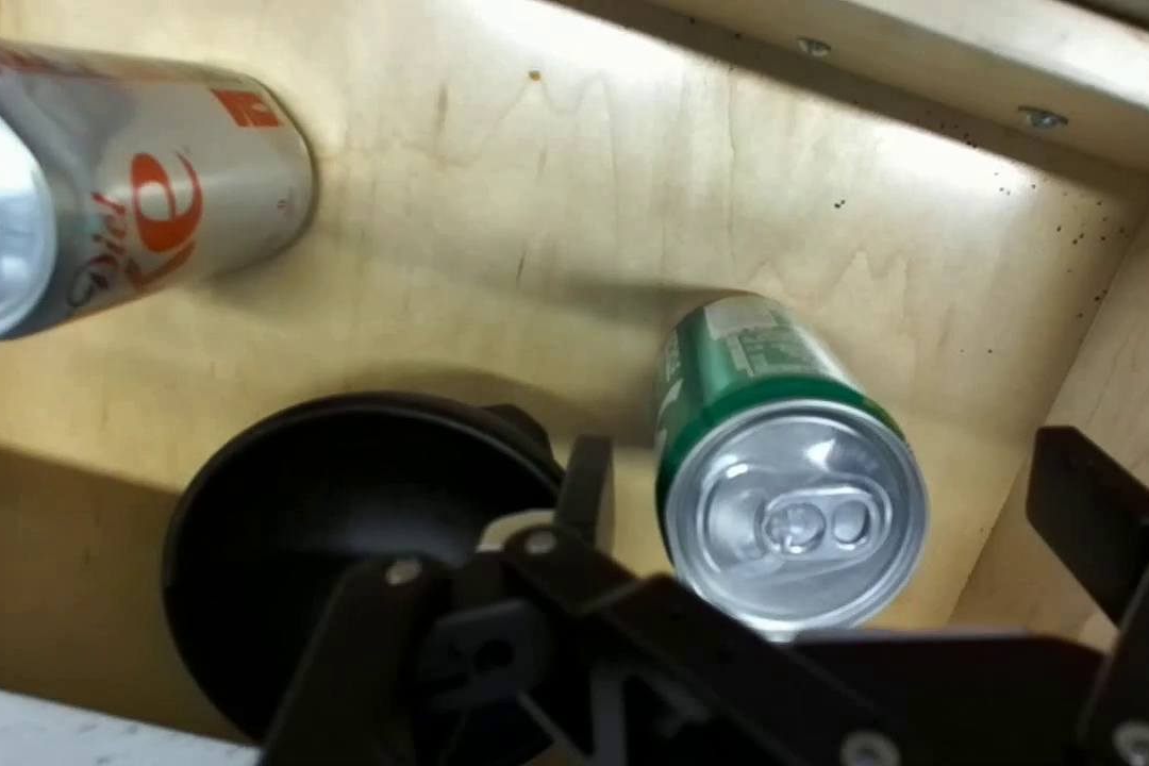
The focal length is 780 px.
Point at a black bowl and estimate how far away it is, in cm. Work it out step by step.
Position in the image: (339, 500)
Opposite edges: (176, 645), (473, 407)
Span in pixels = √((473 - 176)² + (645 - 407)²) = 381 px
Actual span ≈ 10.4 cm
Depth = focal length · actual span / span in pixels = 780 · 10.4 / 381 = 21.3 cm
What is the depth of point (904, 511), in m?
0.158
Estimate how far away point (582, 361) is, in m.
0.249
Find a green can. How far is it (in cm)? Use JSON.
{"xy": [801, 522], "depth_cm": 15.8}
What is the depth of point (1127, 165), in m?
0.226
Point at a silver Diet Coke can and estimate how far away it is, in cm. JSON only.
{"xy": [190, 193], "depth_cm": 17.2}
